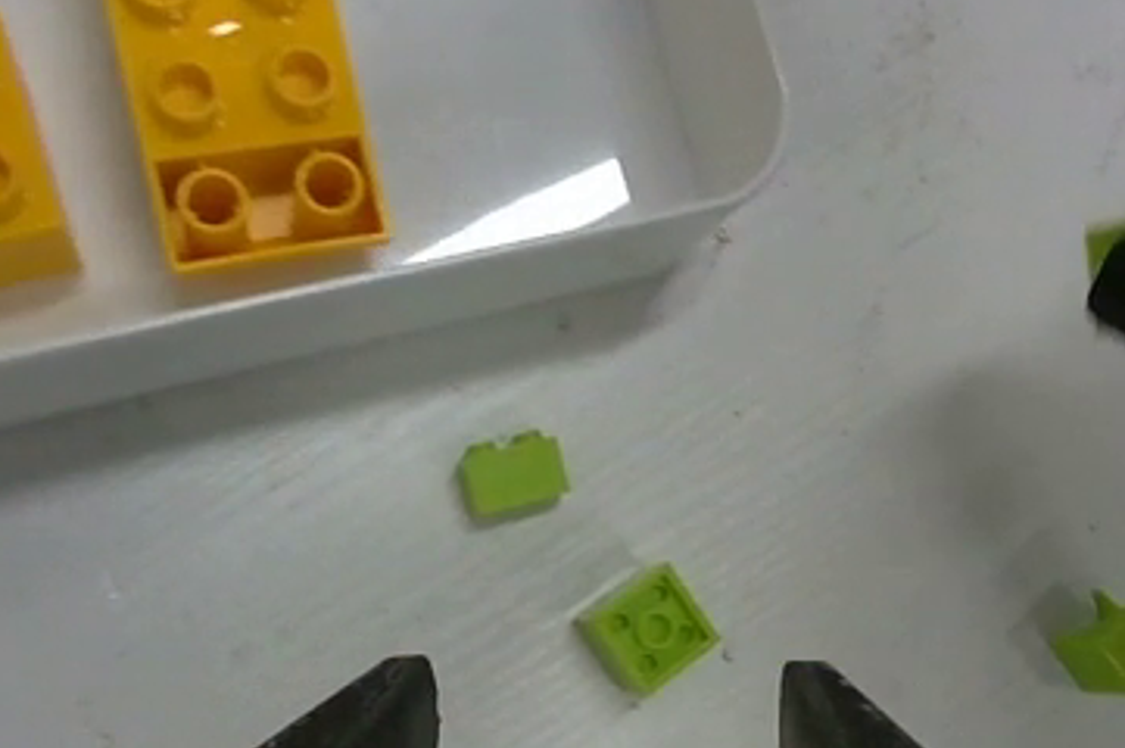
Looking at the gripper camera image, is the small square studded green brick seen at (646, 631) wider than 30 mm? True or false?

false

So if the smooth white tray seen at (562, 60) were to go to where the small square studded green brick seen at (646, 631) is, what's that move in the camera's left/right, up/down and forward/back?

15 mm right, 97 mm down and 9 mm back

